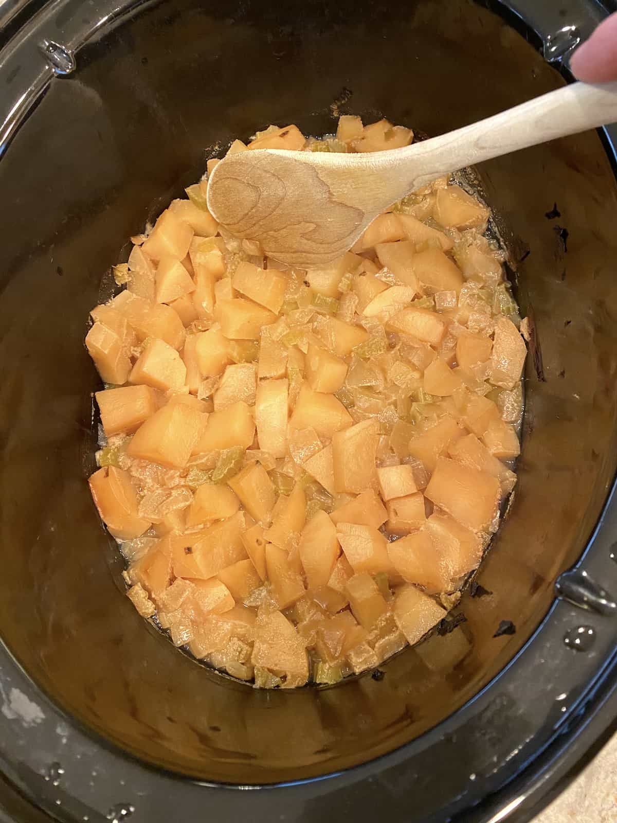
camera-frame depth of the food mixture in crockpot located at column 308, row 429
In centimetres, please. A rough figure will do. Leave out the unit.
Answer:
33
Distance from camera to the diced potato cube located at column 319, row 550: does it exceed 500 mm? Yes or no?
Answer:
no
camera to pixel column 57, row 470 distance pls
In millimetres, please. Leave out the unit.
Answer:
318
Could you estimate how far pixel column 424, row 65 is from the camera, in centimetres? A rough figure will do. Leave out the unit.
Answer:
33
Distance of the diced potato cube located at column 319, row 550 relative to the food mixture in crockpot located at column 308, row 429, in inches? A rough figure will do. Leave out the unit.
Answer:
2
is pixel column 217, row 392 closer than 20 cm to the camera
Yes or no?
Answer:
no
